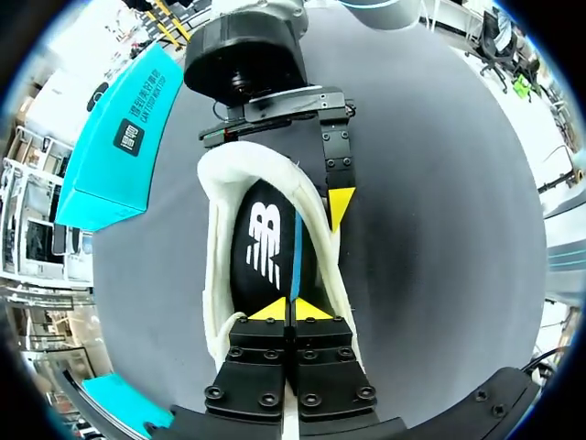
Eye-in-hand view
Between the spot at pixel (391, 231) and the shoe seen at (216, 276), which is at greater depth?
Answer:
the spot at pixel (391, 231)
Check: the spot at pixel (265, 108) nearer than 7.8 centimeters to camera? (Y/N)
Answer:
N
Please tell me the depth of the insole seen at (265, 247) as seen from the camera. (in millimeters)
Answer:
roughly 116 millimeters
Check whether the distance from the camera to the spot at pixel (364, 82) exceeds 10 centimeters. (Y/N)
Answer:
Y
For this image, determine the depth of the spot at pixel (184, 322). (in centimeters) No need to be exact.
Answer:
roughly 20 centimeters
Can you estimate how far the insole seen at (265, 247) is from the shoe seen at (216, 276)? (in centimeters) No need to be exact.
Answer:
roughly 4 centimeters
